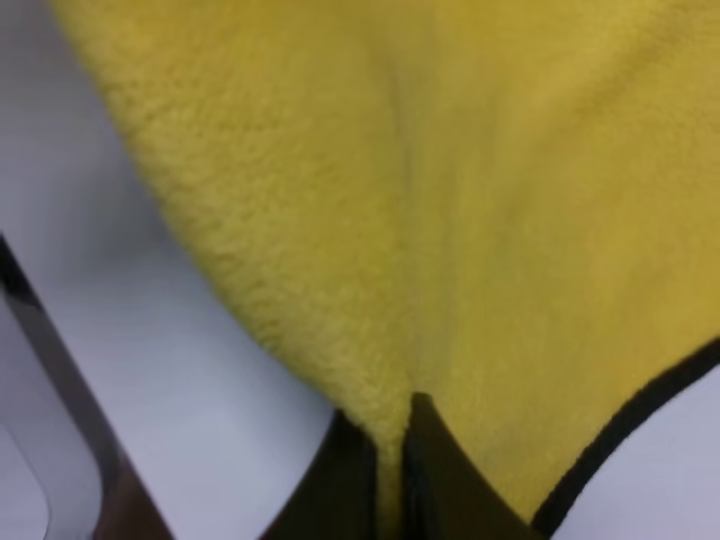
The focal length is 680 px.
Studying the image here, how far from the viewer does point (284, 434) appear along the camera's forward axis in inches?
9.58

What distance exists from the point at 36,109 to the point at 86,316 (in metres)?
0.069

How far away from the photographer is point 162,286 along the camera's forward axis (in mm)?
233

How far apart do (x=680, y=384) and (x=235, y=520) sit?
6.53 inches

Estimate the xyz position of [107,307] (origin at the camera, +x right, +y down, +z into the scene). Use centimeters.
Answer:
(-8.6, 1.2, 23.3)

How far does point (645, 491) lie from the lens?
0.261m

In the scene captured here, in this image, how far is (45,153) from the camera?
8.80 inches

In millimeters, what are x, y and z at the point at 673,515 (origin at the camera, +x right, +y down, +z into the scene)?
(118, 93, 264)

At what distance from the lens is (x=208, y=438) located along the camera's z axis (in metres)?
0.243

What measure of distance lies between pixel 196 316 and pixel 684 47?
0.187 metres

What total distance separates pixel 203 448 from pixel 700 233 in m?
0.189

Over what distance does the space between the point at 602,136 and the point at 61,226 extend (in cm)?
18.4

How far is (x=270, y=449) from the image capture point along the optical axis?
24.4 cm

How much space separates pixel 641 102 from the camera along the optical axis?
0.234 meters

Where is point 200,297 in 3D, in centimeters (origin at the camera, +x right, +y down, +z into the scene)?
(-5.5, 0.9, 23.4)

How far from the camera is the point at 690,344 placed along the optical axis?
9.59 inches

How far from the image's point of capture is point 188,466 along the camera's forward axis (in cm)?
24.5
